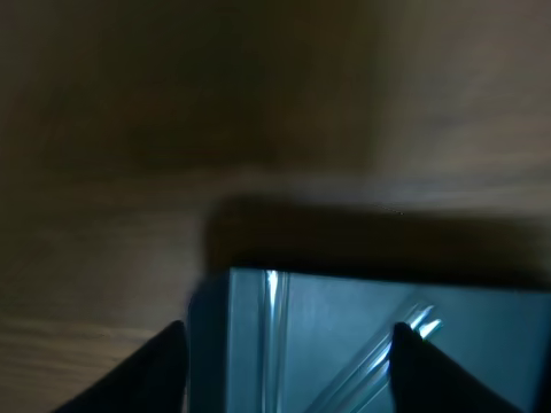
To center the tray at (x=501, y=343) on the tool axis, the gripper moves 117 mm to the right and 85 mm down.
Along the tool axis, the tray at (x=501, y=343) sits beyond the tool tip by 83 mm.
